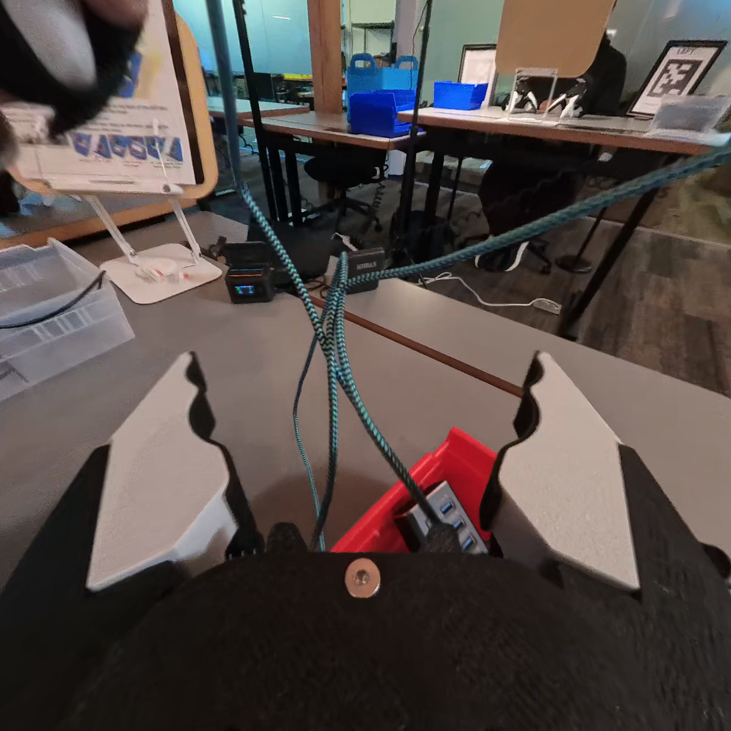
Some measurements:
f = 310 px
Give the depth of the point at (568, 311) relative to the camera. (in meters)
1.853
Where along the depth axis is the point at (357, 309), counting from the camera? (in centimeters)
55.9
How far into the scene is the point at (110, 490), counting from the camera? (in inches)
2.7
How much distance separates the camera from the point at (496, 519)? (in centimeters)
7.0
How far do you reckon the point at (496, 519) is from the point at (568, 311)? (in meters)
2.179
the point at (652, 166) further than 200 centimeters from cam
Nope
